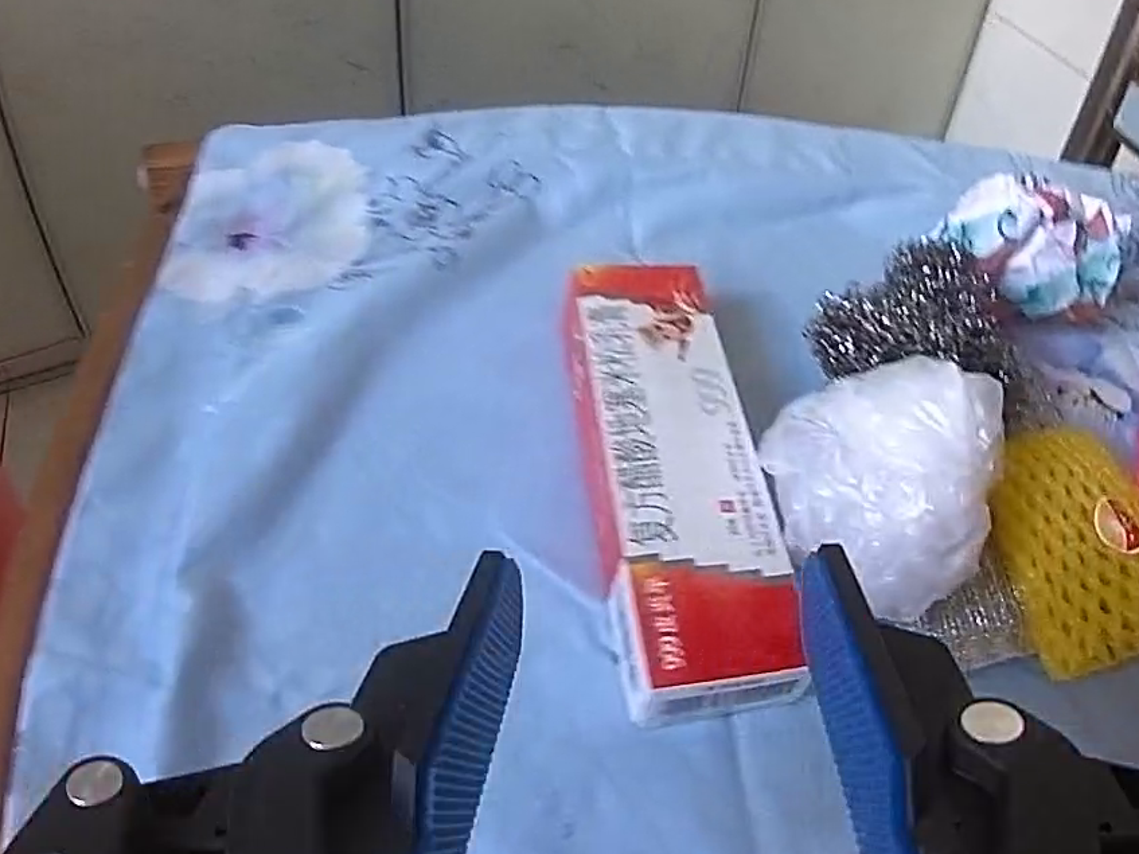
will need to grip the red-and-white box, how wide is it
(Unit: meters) 0.043 m
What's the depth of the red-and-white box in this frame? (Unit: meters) 0.200 m
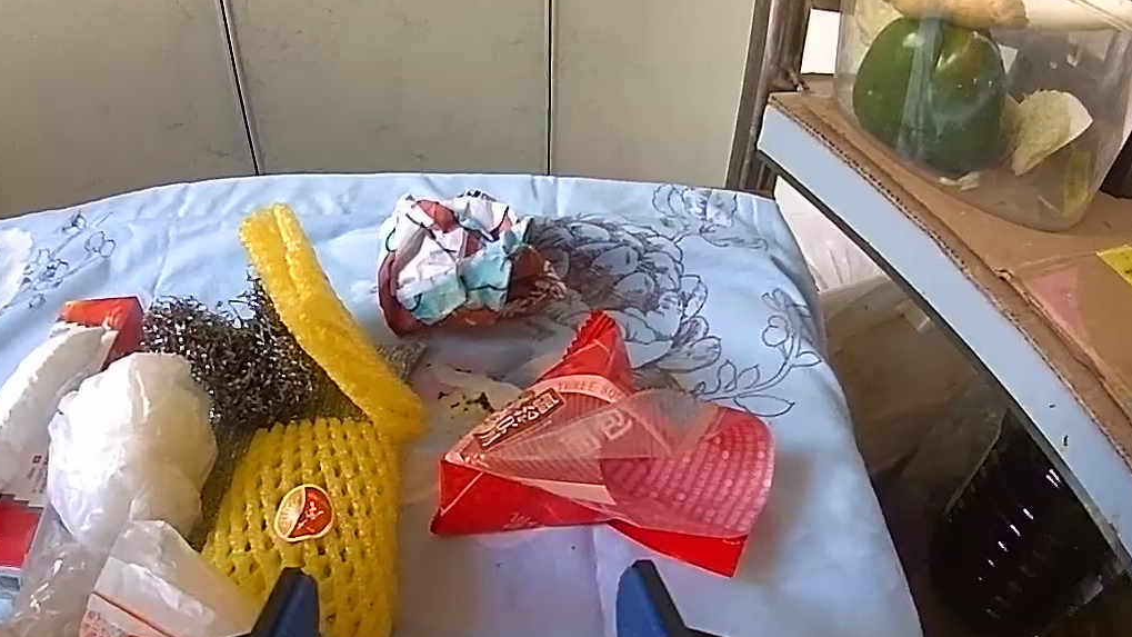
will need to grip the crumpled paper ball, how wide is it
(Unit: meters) 0.061 m
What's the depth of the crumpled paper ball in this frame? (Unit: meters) 0.255 m
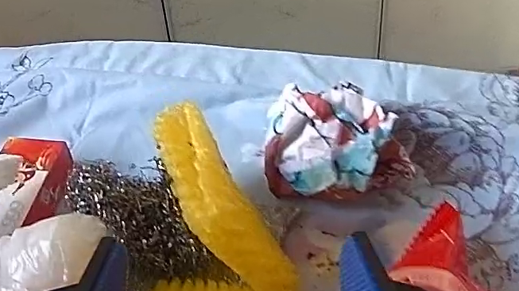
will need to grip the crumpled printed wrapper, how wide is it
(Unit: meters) 0.061 m
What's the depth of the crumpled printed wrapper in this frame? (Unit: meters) 0.219 m
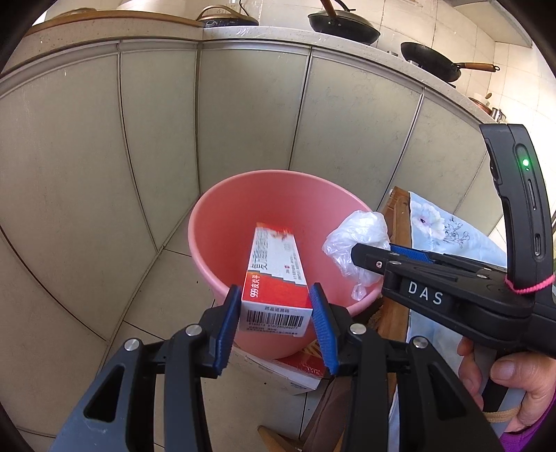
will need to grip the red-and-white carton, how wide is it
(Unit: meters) 0.039 m
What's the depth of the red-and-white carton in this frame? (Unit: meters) 0.138 m
